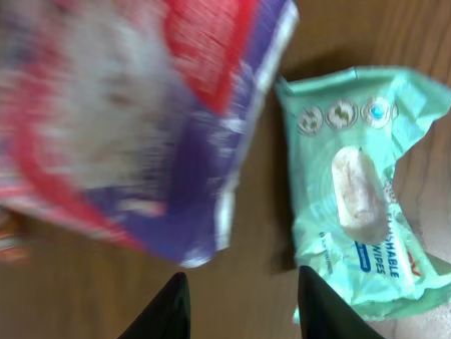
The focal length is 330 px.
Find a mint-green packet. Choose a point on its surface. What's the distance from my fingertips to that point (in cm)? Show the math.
Where the fingertips would meet: at (234, 298), depth ≈ 9.5 cm
Mint-green packet: at (362, 111), depth ≈ 13.6 cm
Ahead = object depth - fingertip depth = 13.6 - 9.5 = 4.1 cm
Right of the fingertips ≈ 5.3 cm
Down from the fingertips ≈ -6.3 cm
Straight-line distance = √(ahead² + right² + down²) = √(4.1² + 5.3² + (-6.3)²) = 9.2 cm
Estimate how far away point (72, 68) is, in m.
0.135
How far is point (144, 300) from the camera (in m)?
0.207
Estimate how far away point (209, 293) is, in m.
0.199
